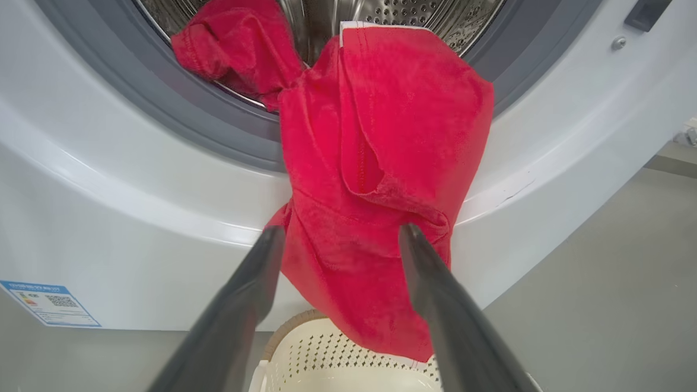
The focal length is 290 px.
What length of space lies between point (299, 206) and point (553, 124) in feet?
0.69

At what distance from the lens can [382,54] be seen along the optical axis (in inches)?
8.07

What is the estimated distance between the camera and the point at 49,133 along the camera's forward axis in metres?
0.20

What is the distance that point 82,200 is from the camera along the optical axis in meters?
0.22

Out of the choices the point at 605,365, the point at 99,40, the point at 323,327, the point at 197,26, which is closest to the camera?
the point at 99,40

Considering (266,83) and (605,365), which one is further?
(605,365)

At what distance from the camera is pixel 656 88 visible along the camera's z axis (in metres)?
0.20

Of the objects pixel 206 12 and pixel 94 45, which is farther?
pixel 206 12

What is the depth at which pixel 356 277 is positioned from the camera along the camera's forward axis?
25.5 cm

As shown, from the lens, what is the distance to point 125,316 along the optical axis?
361 mm

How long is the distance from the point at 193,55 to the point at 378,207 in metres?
0.20

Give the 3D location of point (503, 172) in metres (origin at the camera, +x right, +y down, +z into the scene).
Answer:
(0.137, -0.020, 0.257)

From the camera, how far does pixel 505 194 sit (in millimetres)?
263

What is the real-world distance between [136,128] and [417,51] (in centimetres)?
21.0

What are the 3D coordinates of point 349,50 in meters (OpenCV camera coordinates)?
(0.001, -0.100, 0.202)

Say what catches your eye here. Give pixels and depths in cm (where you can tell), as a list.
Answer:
- gasket (169, 115): 20.4 cm
- drum (436, 2)

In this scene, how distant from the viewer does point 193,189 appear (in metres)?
0.25

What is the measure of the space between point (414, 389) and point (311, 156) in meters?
0.40
